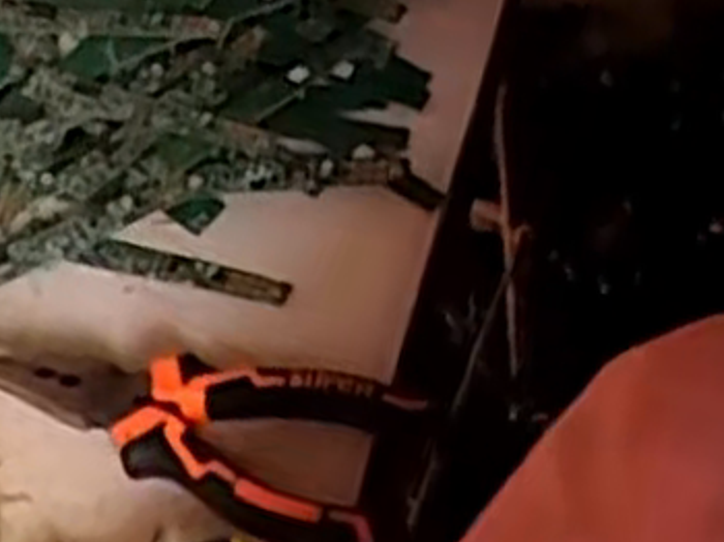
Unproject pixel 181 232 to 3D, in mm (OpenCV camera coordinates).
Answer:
(-62, -13, 502)

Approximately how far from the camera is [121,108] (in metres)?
0.520

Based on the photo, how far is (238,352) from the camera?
0.473 m

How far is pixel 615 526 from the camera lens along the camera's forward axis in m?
0.297

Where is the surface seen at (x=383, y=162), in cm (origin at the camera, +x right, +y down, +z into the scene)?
(0.7, -3.7, 50.5)

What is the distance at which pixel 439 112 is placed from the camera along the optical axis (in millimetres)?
529

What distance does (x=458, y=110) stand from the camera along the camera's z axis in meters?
0.532

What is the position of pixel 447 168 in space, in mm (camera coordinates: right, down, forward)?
(30, -36, 513)

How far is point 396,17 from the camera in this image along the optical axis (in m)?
0.549

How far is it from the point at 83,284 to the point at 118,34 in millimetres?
103

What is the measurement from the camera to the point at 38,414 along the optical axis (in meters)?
0.455

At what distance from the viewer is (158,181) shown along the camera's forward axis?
508 mm

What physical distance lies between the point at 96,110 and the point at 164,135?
1.15 inches

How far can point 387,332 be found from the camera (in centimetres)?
48.5

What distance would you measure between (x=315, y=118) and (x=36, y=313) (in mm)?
120
